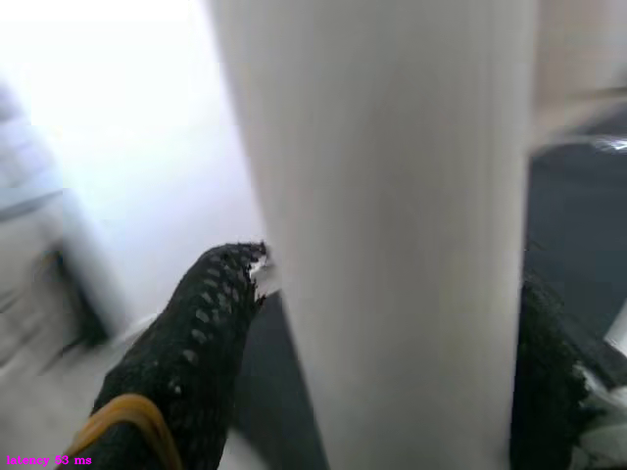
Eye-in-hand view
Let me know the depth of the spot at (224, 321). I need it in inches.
2.6 inches
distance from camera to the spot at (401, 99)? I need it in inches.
2.0 inches
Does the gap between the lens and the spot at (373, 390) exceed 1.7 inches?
yes
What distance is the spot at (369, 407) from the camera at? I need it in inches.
2.5 inches
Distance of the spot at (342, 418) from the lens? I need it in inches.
2.6 inches
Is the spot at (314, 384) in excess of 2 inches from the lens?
yes
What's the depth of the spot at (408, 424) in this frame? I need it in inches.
2.4 inches
